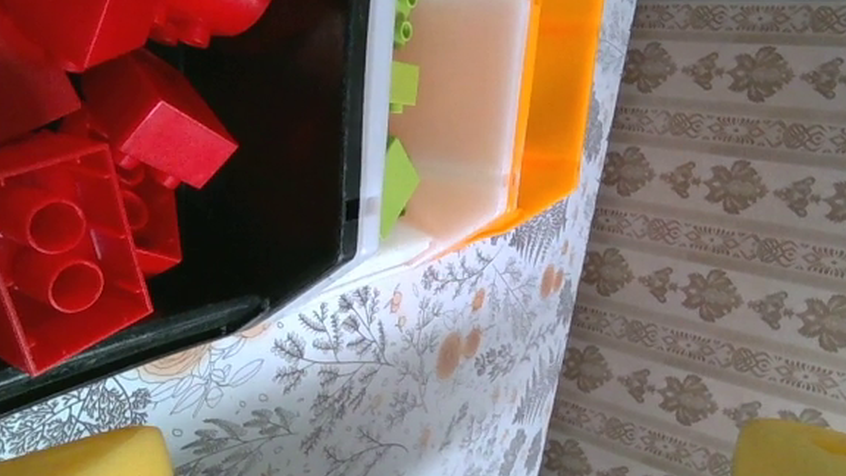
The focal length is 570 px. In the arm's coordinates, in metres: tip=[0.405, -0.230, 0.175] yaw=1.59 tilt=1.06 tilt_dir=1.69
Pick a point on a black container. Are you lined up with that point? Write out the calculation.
Black container: pixel (270, 226)
Where the gripper would land, going straight down: (93, 311)
Error right in the image ≈ 0.060 m
Error up in the image ≈ 0.004 m
Image right, in the arm's axes = (cos(yaw), sin(yaw)) = (cos(1.59), sin(1.59)) = (-0.019, 1.000)
Image up, in the arm's axes = (-sin(yaw), cos(yaw)) = (-1.000, -0.019)
Move = error right · image right + error up · image up = 0.060 · (-0.019, 1.000) + 0.004 · (-1.000, -0.019) = (-0.005, 0.060) m
New position = tip + move = (0.405, -0.230) + (-0.005, 0.060) = (0.400, -0.170) m
Distance to move = √((-0.005)² + 0.060²) = 0.060 m
Lined up (within 0.02 m)? 0.060 ≥ 0.02, so no
